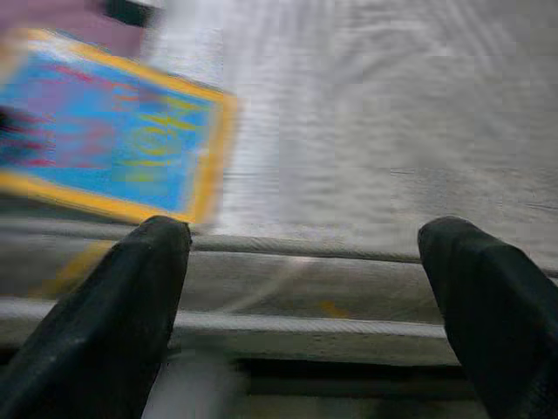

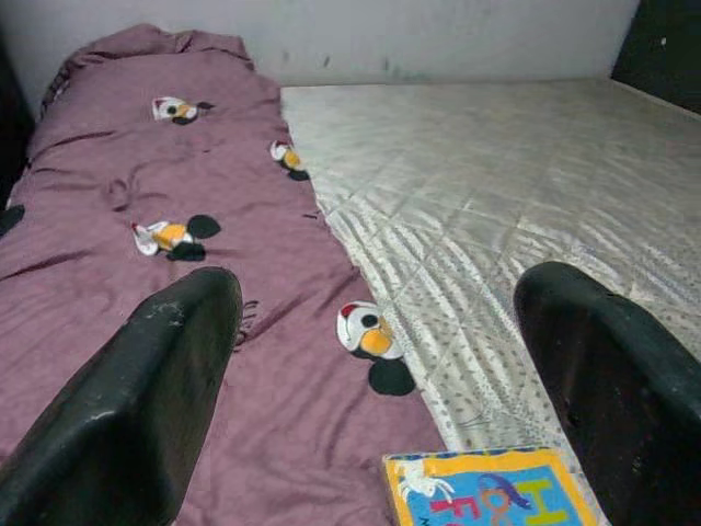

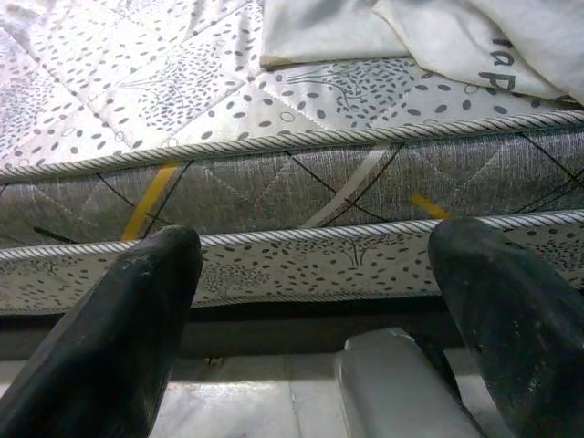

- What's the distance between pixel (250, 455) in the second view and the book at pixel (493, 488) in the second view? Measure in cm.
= 20.6
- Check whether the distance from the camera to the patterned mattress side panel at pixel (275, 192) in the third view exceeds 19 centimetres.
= yes
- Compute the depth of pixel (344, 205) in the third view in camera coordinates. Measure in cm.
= 25.2
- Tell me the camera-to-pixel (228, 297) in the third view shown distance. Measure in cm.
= 37.9
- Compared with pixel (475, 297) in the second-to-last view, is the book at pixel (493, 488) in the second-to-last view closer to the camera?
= yes
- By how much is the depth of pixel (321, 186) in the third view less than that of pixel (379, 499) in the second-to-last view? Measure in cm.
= 9.4
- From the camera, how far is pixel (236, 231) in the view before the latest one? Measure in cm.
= 64.1
